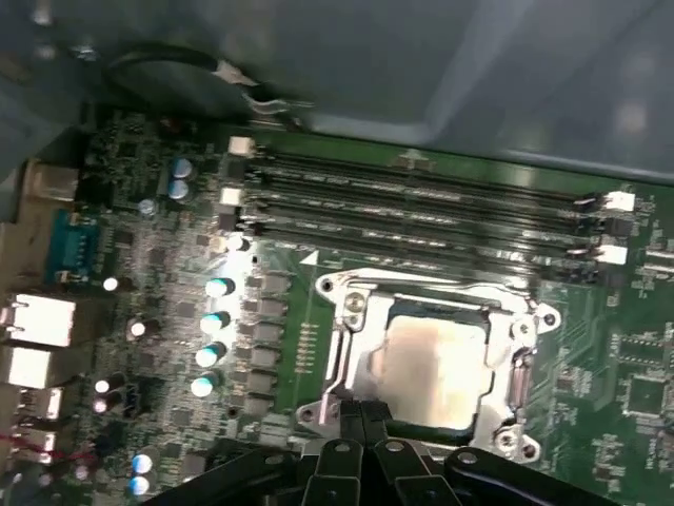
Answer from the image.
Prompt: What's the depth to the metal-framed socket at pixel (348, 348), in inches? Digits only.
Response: 6.8

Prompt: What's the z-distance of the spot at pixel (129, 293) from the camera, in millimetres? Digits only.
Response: 182

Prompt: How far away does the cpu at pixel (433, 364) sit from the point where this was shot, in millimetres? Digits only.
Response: 170

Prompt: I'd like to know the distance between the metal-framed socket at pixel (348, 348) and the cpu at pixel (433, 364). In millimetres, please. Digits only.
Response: 35

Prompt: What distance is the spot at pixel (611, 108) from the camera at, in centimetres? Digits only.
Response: 11.9

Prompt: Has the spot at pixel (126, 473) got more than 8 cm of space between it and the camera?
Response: Yep

